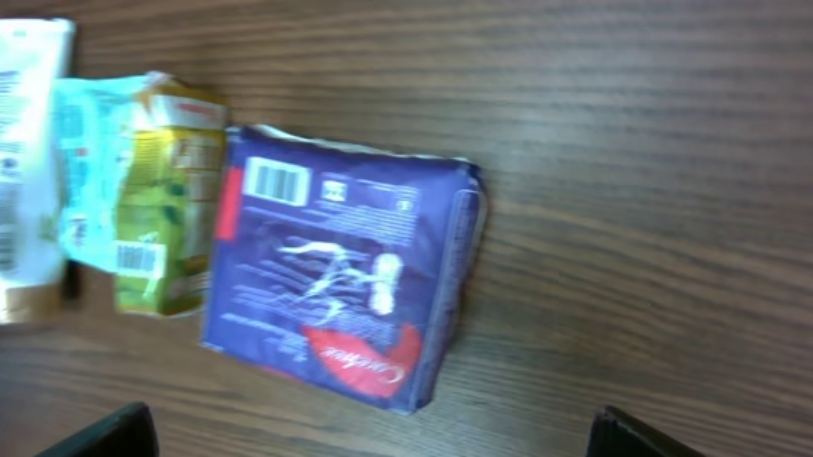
If the green packet at (165, 208) were shoved sideways into the tube, which side of the green packet at (165, 208) would take the hit, left or right, as the camera sees it?
left
After spinning the image half a turn, is the tube on the right-hand side?
yes
If a scanner read the photo column by column starting from the left, which would it reach first: the green packet at (165, 208) or the purple packet at (349, 221)?
the green packet
Treating the picture as a map oriented with north at the top, which is further south: the tube or the green packet at (165, 208)?
the green packet
